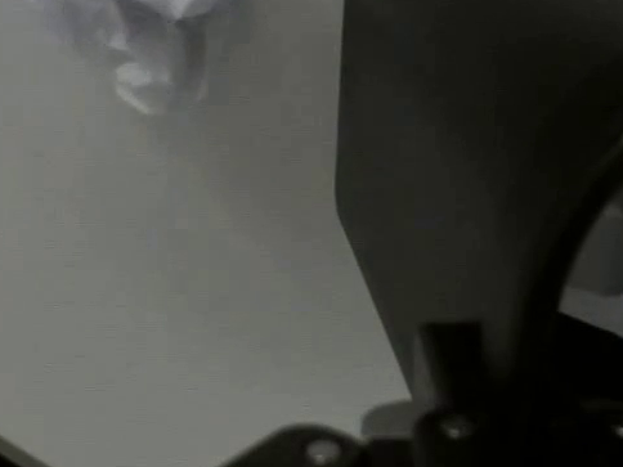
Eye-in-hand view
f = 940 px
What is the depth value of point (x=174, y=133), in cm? 37.0 cm.
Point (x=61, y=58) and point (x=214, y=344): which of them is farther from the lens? Point (x=214, y=344).
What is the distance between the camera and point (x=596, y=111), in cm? 12.6 cm.
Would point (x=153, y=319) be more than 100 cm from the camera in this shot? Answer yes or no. No.
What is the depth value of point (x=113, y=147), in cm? 37.1 cm.
